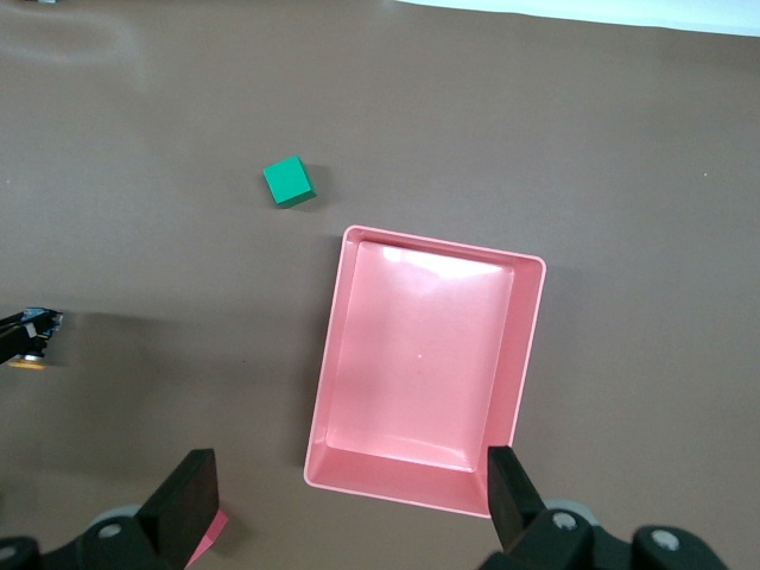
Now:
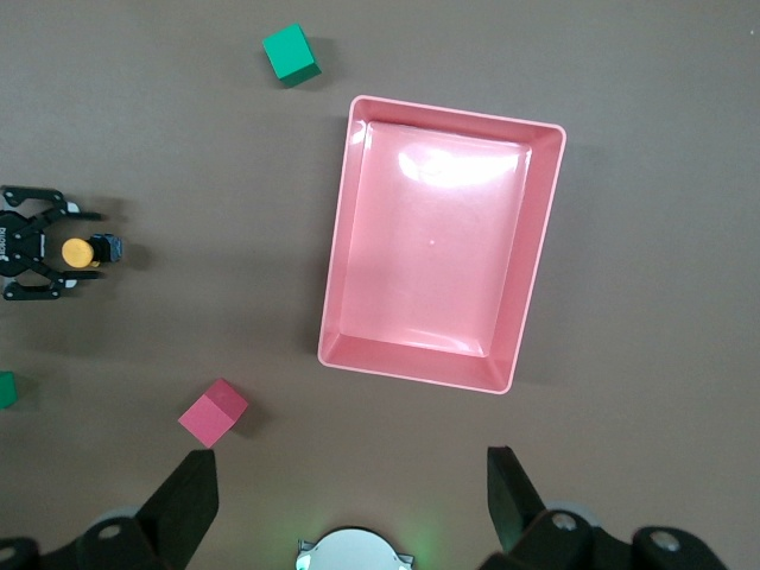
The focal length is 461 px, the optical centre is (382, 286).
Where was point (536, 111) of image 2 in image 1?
[517, 235]
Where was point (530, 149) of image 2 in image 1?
[512, 270]
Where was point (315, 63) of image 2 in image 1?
[311, 190]
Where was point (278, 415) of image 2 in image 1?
[259, 531]
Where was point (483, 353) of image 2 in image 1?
[471, 468]
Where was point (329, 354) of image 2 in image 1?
[315, 471]
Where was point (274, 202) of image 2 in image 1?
[267, 314]
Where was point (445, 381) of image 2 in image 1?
[433, 503]
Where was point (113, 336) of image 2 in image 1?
[92, 445]
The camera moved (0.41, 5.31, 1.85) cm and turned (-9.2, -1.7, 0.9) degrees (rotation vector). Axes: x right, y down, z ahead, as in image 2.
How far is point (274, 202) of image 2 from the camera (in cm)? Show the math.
Same point in image 1: (267, 314)
Lens distortion: small
Corrected for the turn = (267, 314) rotated by (9.2, 1.7, -0.9) degrees = (281, 242)
Parallax in y = 242 - 202 = 40 px
Pixels from centre = 242 - 286 = -44 px
Depth = (focal length * move down - pixels from centre * move ahead) / parallax = (461 * 5.31 - (-44) * 1.85) / 40 = (2447.91 - (-81.4)) / 40 = 2529.31 / 40 = 63.2 cm
